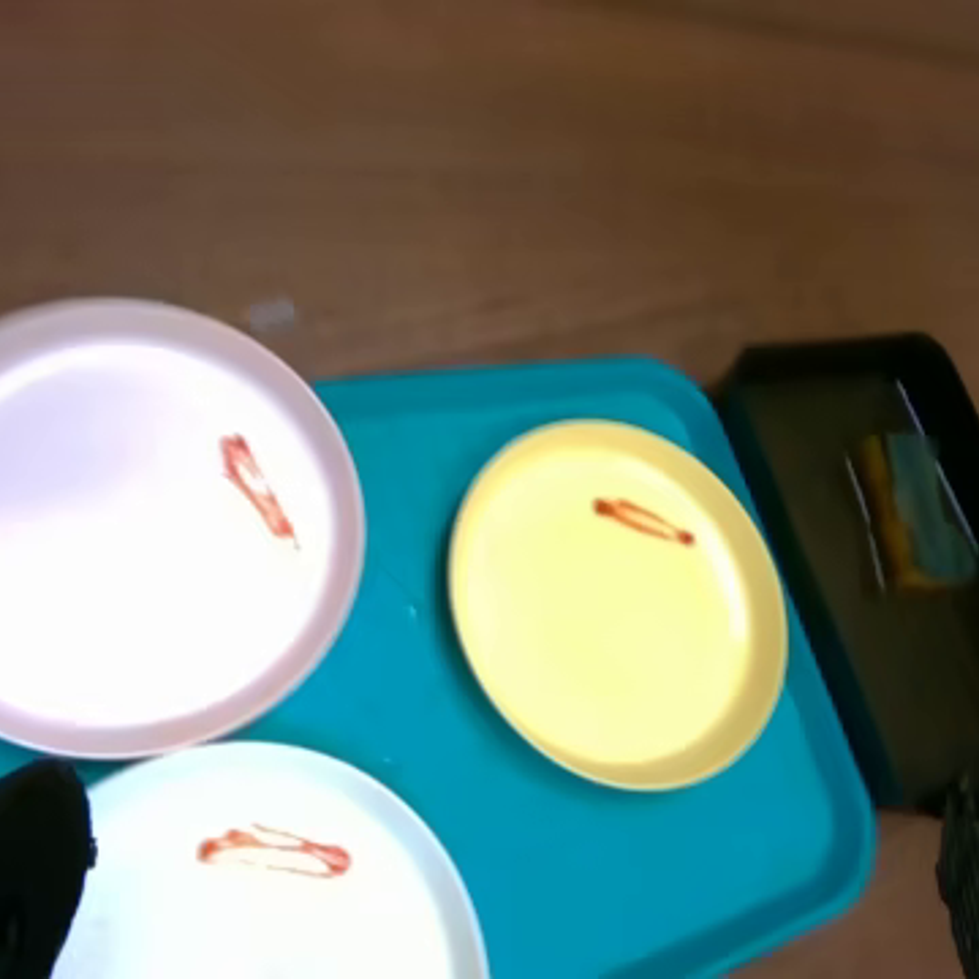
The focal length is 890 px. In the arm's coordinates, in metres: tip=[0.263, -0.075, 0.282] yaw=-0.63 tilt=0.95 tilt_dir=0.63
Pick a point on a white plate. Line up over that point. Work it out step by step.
White plate: at (180, 915)
Going straight down, the gripper lands at: (219, 864)
Error right in the picture ≈ -0.011 m
Error up in the picture ≈ -0.018 m
Picture right, in the arm's axes = (cos(yaw), sin(yaw)) = (cos(-0.63), sin(-0.63)) = (0.808, -0.589)
Picture up, in the arm's axes = (-sin(yaw), cos(yaw)) = (0.589, 0.808)
Move = error right × picture right + error up × picture up = -0.011 × (0.808, -0.589) + (-0.018) × (0.589, 0.808) = (-0.019, -0.008) m
Target = tip + move = (0.263, -0.075) + (-0.019, -0.008) = (0.244, -0.083) m
Distance to move = √((-0.019)² + (-0.008)²) = 0.021 m
Lined up before moving (within 0.02 m)? 0.021 ≥ 0.02, so no
